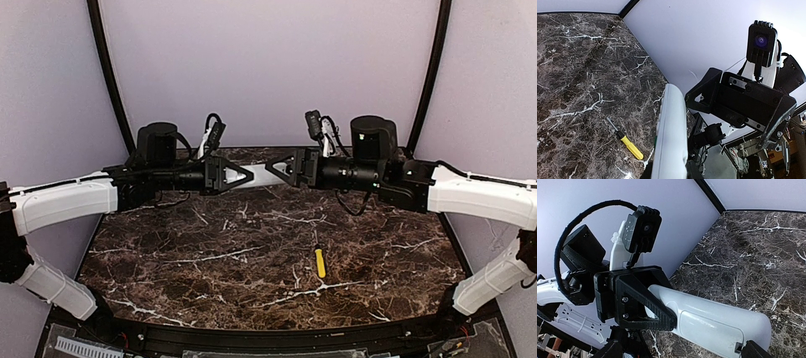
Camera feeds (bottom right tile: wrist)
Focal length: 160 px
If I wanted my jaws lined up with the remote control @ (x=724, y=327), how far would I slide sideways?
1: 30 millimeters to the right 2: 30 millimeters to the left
1
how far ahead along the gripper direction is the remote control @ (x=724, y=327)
17 millimeters
